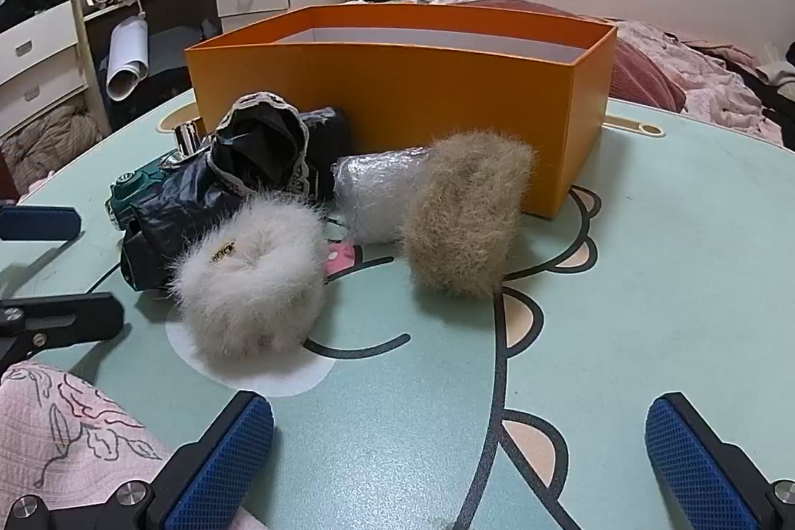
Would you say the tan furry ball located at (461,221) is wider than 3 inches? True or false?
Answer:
false
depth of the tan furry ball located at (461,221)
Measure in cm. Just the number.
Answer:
13.4
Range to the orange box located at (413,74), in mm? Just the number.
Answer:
169
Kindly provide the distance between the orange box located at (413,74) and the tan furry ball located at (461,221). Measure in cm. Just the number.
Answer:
7.7
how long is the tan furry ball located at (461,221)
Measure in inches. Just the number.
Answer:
2.2
